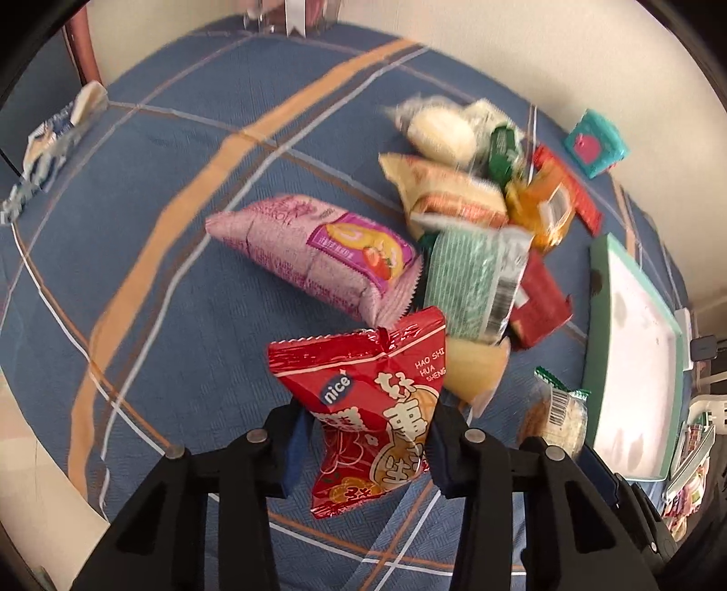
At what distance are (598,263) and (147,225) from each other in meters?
0.391

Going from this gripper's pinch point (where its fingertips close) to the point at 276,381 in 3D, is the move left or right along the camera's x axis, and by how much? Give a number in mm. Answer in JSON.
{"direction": "left", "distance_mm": 46}

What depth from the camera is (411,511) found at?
135 mm

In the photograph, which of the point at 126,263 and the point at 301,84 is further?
the point at 301,84

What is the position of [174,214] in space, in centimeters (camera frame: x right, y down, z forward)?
(-13.1, -6.9, 15.4)

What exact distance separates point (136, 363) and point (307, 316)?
115 millimetres

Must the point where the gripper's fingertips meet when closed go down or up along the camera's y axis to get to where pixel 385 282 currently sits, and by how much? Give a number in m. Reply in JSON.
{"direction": "up", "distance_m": 0.046}

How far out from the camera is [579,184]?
234mm

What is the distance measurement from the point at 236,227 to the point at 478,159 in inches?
7.23

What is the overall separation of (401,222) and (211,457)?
0.172 meters

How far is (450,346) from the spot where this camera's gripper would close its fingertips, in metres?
0.053

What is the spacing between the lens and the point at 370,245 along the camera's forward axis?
0.109m

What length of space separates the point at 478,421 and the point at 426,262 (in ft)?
0.342

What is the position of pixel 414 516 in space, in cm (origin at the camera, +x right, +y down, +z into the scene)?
(3.2, 12.3, 13.4)

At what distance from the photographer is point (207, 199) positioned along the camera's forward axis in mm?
161

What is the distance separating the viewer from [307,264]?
0.354 ft

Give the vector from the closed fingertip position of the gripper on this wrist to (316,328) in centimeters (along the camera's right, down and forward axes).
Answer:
(-2.5, -2.6, 2.3)

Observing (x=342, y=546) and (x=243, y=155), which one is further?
(x=243, y=155)

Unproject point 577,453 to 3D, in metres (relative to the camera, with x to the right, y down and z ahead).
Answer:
(0.137, 0.090, 0.121)

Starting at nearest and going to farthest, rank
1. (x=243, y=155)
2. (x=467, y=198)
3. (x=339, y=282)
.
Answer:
(x=339, y=282) → (x=467, y=198) → (x=243, y=155)

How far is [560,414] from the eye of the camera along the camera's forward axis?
0.126m

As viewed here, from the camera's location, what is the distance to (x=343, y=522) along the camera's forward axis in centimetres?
12.8

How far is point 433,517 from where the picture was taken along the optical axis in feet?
0.445

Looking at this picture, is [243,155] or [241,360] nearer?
[241,360]

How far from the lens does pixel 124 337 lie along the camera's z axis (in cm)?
12.8

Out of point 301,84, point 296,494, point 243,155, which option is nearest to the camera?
point 296,494

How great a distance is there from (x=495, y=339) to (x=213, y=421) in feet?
0.540
